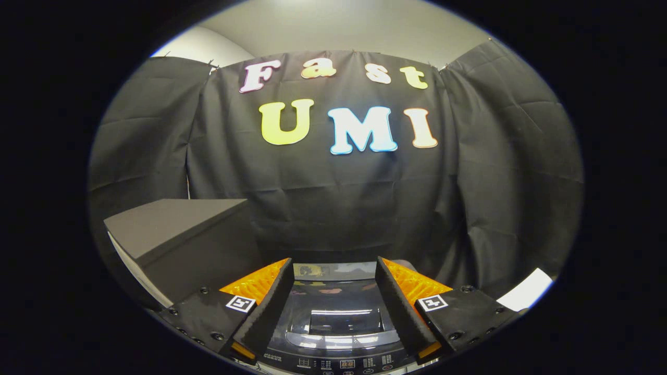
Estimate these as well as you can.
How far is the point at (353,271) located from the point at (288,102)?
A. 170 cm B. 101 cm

B

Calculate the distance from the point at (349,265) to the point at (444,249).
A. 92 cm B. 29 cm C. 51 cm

A

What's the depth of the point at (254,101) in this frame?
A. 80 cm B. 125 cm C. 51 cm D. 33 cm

A

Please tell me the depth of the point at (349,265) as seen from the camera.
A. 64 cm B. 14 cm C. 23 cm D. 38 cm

D

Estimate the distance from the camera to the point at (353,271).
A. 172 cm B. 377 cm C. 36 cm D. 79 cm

C

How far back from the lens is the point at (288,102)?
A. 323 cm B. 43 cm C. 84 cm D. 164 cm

C

